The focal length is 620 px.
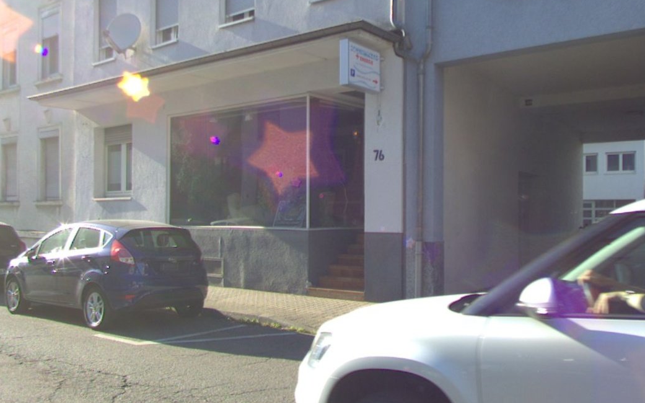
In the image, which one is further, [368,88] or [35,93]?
[35,93]

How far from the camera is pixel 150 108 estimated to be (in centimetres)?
1368

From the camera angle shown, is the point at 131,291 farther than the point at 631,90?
No

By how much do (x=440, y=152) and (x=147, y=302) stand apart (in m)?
4.75

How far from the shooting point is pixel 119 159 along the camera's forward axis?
16475 millimetres

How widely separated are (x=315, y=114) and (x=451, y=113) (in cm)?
244

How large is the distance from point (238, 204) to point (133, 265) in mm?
7522

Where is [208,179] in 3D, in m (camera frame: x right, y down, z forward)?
(-2.40, -0.45, 13.16)

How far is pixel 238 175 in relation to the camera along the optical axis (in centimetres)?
1567

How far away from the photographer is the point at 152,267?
27.8 feet

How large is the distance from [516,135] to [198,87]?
685cm

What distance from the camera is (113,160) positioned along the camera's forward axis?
15683 millimetres

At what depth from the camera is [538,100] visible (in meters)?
12.8

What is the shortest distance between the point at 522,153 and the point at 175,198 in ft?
25.4

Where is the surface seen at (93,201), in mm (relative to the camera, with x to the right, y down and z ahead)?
(-5573, -8, 15272)

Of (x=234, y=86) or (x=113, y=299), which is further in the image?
(x=234, y=86)

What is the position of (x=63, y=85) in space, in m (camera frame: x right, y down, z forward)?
(-6.74, -2.93, 16.37)

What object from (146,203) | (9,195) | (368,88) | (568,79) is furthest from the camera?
(9,195)

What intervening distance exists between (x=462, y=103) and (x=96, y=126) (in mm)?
8981

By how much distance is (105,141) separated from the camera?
15.3 m

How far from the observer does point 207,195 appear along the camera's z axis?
42.7ft

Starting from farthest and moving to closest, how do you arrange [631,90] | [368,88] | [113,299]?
[631,90] > [368,88] > [113,299]

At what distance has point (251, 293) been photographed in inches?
452
